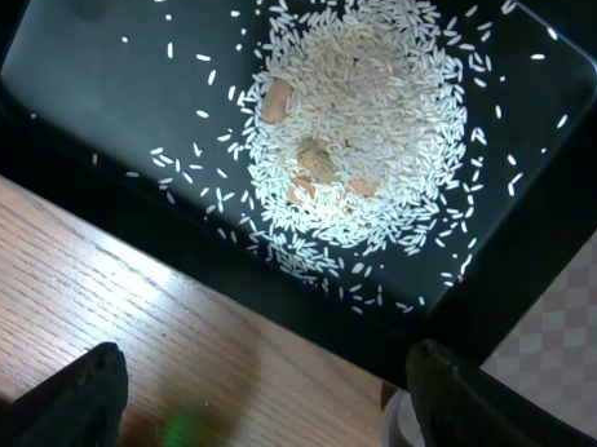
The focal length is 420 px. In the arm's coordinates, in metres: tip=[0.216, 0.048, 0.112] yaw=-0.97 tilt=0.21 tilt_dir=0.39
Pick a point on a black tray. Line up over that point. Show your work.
Black tray: pixel (7, 92)
Spot straight below the gripper: (252, 221)
Error right in the image ~ -0.115 m
Error up in the image ~ 0.062 m
Image right, in the arm's axes = (cos(yaw), sin(yaw)) = (cos(-0.97), sin(-0.97)) = (0.565, -0.825)
Image up, in the arm's axes = (-sin(yaw), cos(yaw)) = (0.825, 0.565)
Move = error right * image right + error up * image up = -0.115 * (0.565, -0.825) + 0.062 * (0.825, 0.565) = (-0.014, 0.130) m
Goal = tip + move = (0.216, 0.048) + (-0.014, 0.130) = (0.202, 0.178) m
Distance to move = sqrt((-0.014)**2 + 0.130**2) = 0.131 m
Lined up to begin with (within 0.02 m)? 0.131 >= 0.02, so no
